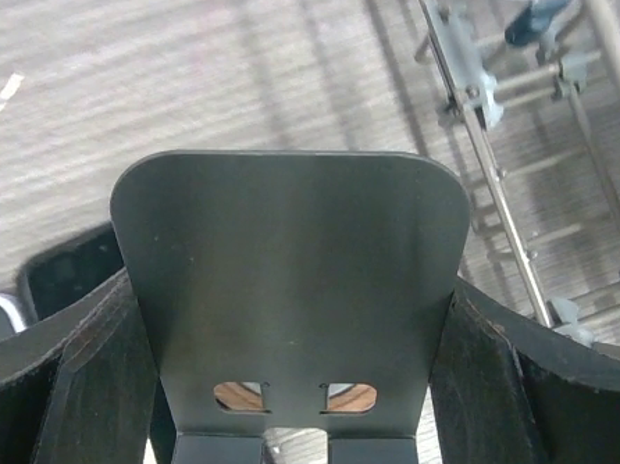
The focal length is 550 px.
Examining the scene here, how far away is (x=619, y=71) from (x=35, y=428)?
0.117 metres

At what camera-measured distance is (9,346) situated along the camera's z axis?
8.9 centimetres

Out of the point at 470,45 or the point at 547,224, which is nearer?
the point at 470,45

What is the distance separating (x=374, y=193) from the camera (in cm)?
10.2

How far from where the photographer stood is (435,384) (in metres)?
0.136

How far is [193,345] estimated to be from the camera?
130 mm

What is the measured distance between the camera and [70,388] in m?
0.085

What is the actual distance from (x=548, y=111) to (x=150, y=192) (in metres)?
0.225

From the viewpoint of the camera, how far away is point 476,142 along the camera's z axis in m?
0.184

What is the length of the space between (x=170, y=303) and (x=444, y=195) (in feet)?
0.208

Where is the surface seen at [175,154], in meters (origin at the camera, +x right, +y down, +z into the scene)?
(-0.024, -0.014, 0.099)

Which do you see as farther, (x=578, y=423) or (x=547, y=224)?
(x=547, y=224)

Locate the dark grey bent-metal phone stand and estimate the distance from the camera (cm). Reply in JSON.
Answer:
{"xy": [287, 245], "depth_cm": 11.0}

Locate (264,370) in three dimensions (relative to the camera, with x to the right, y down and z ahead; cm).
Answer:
(-1.1, 3.4, 13.4)

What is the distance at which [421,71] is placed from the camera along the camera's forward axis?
10.46 inches

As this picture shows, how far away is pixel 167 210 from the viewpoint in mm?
106

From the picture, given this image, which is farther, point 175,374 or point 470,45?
point 470,45

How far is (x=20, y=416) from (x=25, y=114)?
22.9 centimetres
